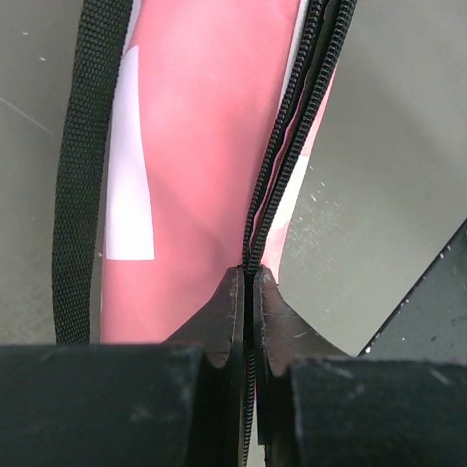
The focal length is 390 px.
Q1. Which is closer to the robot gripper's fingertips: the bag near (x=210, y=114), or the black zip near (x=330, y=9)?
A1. the bag

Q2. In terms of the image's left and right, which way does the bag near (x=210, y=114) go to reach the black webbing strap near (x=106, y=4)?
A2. left

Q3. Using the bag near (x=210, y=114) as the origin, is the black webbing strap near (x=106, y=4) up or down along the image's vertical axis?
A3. up

